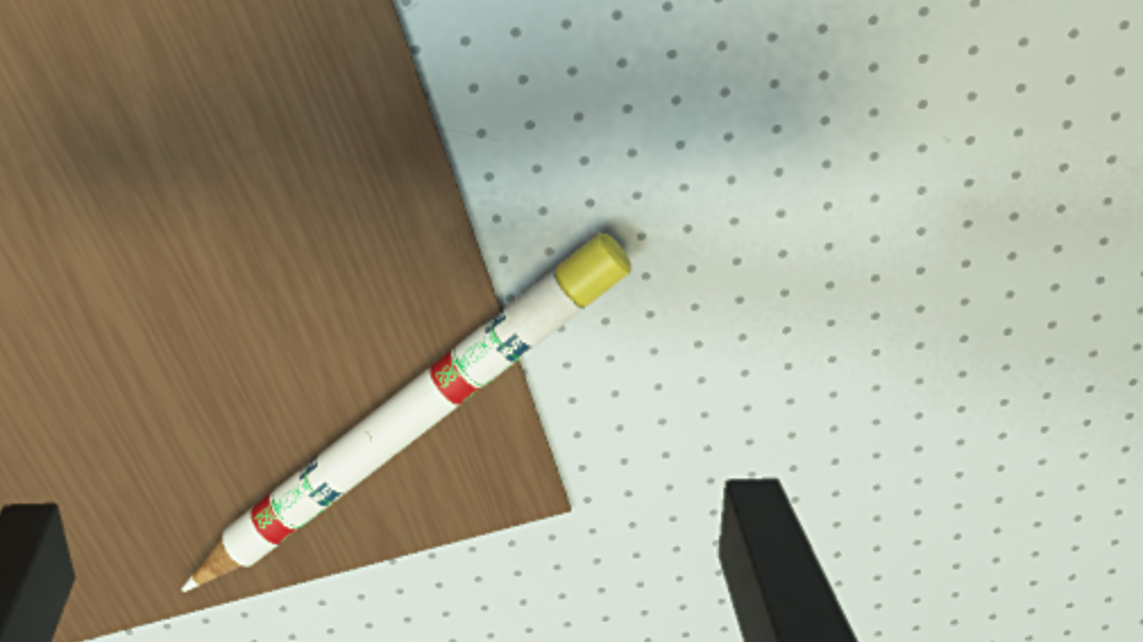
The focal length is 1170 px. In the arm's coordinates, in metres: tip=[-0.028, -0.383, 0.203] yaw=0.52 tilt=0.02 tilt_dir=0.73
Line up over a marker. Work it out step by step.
Marker: at (420, 404)
Where the gripper would land: (402, 192)
Offset right in the picture ≈ 0.002 m
Offset up in the picture ≈ -0.048 m
Picture right, in the arm's axes = (cos(yaw), sin(yaw)) = (cos(0.52), sin(0.52)) = (0.868, 0.497)
Picture up, in the arm's axes = (-sin(yaw), cos(yaw)) = (-0.497, 0.868)
Move = offset right × picture right + offset up × picture up = 0.002 × (0.868, 0.497) + (-0.048) × (-0.497, 0.868) = (0.026, -0.041) m
Goal = tip + move = (-0.028, -0.383) + (0.026, -0.041) = (-0.002, -0.424) m
Distance to move = √(0.026² + (-0.041)²) = 0.049 m
Lined up before moving (within 0.02 m)? 0.049 ≥ 0.02, so no
